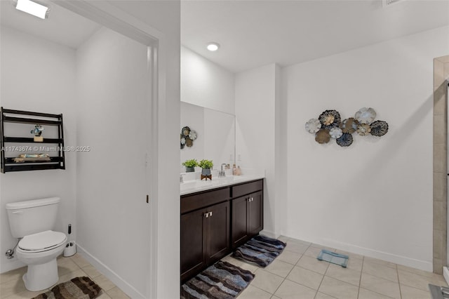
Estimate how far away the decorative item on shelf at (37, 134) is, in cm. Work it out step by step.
Endpoints: (37, 124), (37, 142)
Physical span ≈ 19.2 cm
Apparent span = 142 - 124 = 18 px
Focal length ≈ 230 px
Distance from the camera = focal length * physical span / apparent span = 230 * 19.2 / 18 = 245.3 cm
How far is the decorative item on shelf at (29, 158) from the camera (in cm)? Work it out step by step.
Endpoints: (14, 158), (50, 158)
Physical span ≈ 38.1 cm
Apparent span = 50 - 14 = 36 px
Distance from the camera = focal length * physical span / apparent span = 230 * 38.1 / 36 = 243.4 cm
